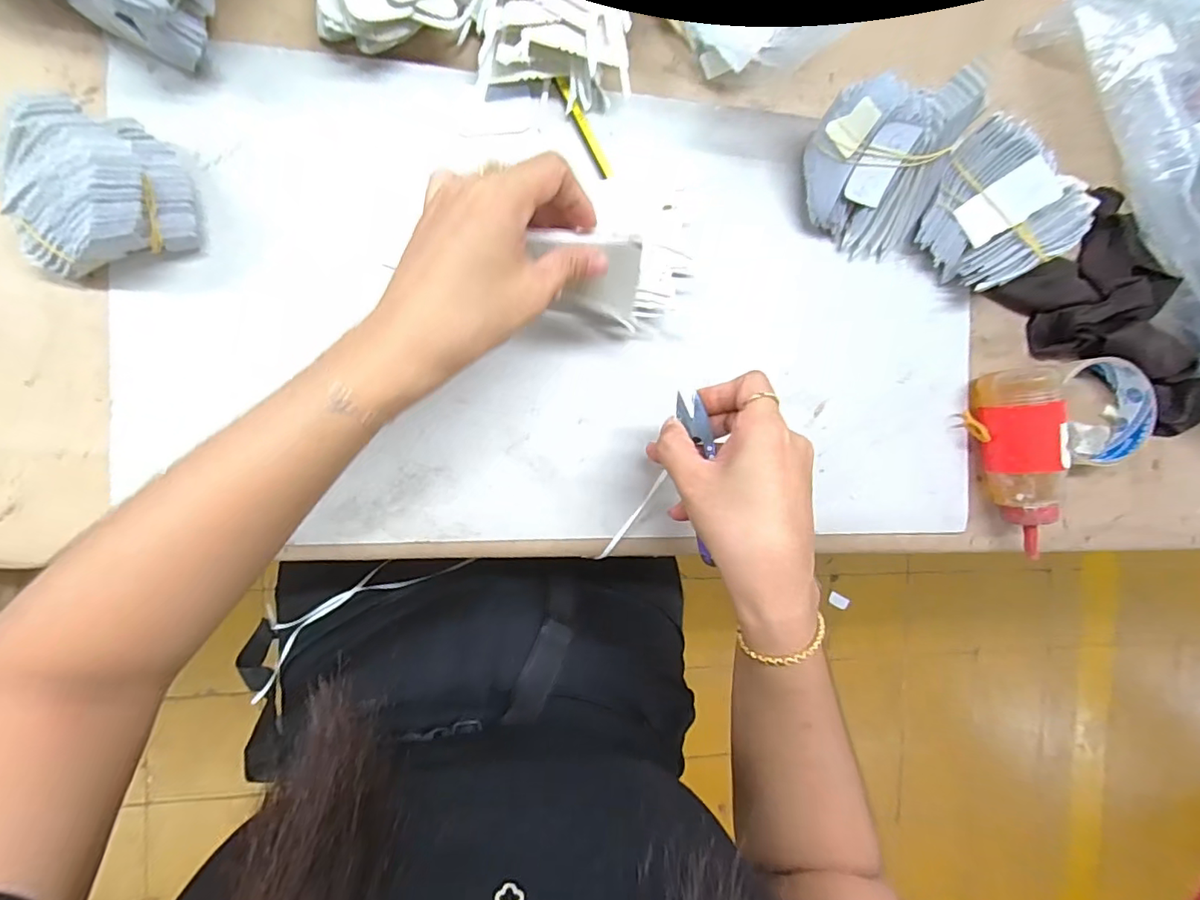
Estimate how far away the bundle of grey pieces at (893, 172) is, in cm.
36.8
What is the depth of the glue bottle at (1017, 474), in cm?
40.8
